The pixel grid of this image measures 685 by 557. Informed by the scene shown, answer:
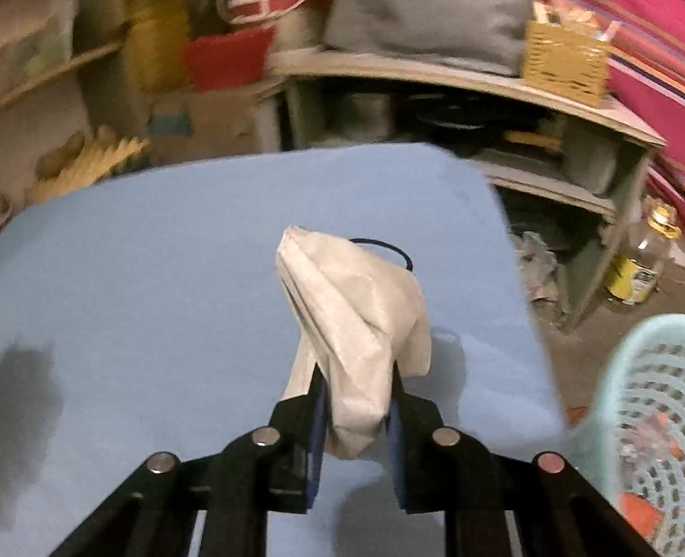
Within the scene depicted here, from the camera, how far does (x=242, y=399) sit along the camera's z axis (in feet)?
0.599

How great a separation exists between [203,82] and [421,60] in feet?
1.529

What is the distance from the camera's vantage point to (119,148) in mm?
668

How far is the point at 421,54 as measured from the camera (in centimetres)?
59.5

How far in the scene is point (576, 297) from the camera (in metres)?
0.721

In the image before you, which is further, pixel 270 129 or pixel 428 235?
pixel 270 129

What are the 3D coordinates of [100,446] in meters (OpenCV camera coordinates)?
(-0.150, 0.102, 0.156)

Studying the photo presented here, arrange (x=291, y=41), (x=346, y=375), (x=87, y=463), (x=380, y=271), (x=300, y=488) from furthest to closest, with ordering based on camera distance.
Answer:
(x=291, y=41) → (x=87, y=463) → (x=380, y=271) → (x=346, y=375) → (x=300, y=488)

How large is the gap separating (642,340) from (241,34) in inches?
30.85

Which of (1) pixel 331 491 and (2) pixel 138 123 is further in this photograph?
(2) pixel 138 123

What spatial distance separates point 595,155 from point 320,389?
2.395 ft

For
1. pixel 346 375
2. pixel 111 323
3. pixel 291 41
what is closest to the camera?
pixel 346 375

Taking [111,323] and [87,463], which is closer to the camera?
[87,463]

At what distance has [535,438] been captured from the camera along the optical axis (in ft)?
0.488

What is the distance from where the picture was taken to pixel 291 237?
132 millimetres

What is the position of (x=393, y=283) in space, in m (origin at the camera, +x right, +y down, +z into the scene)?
(0.018, 0.002, 0.123)

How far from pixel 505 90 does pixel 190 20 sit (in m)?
0.862

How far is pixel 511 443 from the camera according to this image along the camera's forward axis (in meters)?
0.150

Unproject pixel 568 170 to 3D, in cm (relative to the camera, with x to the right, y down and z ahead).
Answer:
(49.1, -23.7, 61.5)

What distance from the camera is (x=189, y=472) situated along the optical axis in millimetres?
67

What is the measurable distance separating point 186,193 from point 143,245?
8.5cm

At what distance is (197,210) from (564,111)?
0.568 m

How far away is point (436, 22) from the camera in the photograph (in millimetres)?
521
